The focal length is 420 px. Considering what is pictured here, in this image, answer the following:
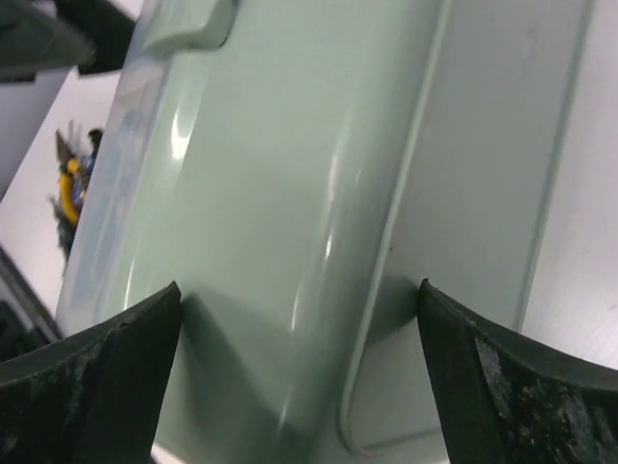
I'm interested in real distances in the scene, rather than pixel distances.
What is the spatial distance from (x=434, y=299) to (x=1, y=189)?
2.656 ft

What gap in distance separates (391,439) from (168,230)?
114mm

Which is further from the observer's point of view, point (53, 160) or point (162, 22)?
point (53, 160)

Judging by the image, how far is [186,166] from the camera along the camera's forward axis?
16.1 centimetres

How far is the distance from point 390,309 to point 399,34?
0.086 m

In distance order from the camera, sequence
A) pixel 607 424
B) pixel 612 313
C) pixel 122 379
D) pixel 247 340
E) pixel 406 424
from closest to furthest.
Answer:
pixel 607 424
pixel 122 379
pixel 247 340
pixel 406 424
pixel 612 313

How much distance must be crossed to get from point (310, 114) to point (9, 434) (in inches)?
4.29

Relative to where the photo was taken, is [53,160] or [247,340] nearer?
[247,340]

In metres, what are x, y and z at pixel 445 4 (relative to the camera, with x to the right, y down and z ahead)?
(0.044, -0.074, 0.135)

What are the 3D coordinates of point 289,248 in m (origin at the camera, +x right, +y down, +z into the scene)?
(-0.006, 0.005, 0.128)

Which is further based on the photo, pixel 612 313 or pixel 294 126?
pixel 612 313

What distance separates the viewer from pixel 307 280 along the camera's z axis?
0.123 metres

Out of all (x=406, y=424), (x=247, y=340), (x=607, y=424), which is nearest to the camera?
(x=607, y=424)

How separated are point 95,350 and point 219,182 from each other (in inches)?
2.96

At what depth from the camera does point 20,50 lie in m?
0.210

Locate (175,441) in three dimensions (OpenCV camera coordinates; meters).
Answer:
(-0.045, 0.071, 0.140)

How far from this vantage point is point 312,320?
0.120 meters

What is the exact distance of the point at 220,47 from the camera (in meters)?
0.165

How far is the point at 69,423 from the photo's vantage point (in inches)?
3.17

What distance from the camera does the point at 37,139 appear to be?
0.653 metres

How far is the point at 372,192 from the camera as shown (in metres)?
0.123

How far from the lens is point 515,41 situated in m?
0.182

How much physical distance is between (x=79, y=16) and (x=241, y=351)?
286 mm
